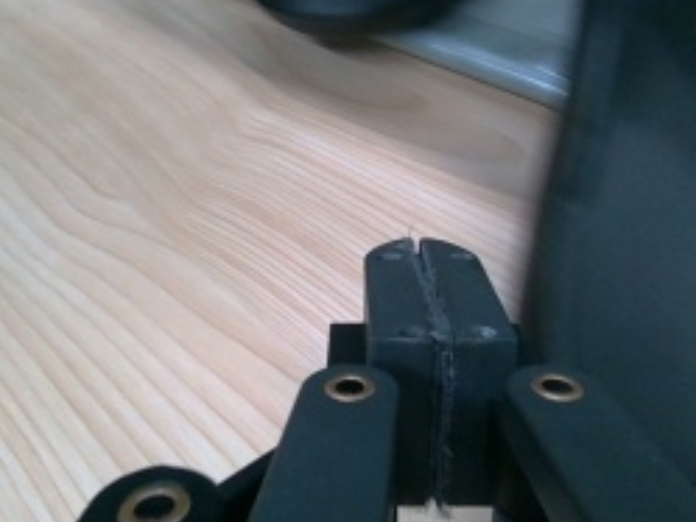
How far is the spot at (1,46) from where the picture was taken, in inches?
12.2 in.

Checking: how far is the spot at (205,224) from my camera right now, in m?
0.209 m.

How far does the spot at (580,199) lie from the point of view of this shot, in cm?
17.5 cm.

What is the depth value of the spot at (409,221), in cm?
18.8 cm.

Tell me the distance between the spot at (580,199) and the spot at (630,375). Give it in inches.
2.2 in.

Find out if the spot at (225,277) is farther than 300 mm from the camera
No.

